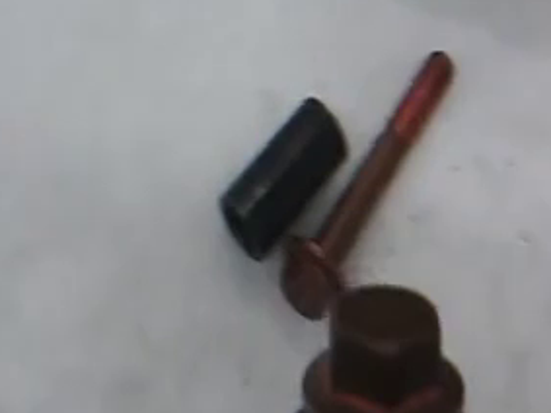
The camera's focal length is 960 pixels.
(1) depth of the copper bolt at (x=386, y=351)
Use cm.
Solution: 9.7
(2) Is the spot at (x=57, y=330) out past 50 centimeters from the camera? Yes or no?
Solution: No
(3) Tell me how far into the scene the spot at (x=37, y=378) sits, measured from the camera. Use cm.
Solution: 22.8
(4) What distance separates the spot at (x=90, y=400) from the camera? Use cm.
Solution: 22.9
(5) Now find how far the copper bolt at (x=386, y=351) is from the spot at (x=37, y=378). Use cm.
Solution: 14.8
